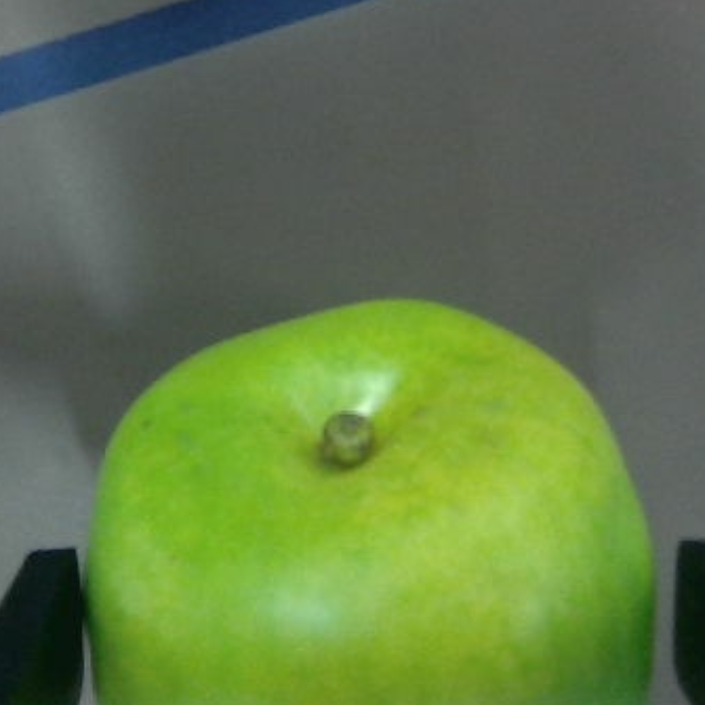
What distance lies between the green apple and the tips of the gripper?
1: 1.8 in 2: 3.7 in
1: 1.8 in
